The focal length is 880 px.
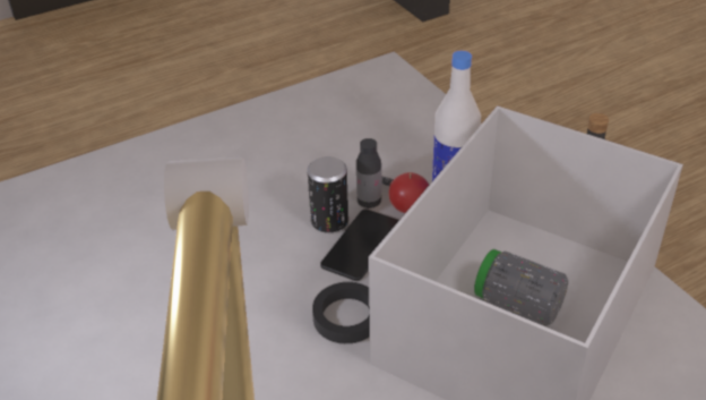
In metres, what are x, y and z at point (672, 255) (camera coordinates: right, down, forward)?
(1.022, 0.177, 2.770)

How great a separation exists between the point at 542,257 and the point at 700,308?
25.7 centimetres

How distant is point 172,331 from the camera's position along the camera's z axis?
0.79 meters

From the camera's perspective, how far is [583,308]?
1.36 metres

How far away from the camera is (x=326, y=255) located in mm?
1453

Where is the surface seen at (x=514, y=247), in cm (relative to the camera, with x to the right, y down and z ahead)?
(27.1, 8.0, 146.4)

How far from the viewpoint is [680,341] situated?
1.31 metres

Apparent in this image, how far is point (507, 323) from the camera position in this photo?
1074 millimetres

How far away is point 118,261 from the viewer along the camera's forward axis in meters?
1.47

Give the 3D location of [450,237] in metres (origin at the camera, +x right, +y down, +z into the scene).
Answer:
(0.157, 0.060, 1.402)

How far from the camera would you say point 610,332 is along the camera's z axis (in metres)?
1.18

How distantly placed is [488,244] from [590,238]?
16.9 cm

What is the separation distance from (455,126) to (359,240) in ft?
0.83

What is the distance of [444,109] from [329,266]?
31.7 centimetres

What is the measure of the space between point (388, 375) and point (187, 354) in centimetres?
55.8

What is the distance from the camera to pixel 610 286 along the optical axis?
54.78 inches

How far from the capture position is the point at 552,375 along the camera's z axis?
1.08m

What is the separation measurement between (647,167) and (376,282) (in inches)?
18.25
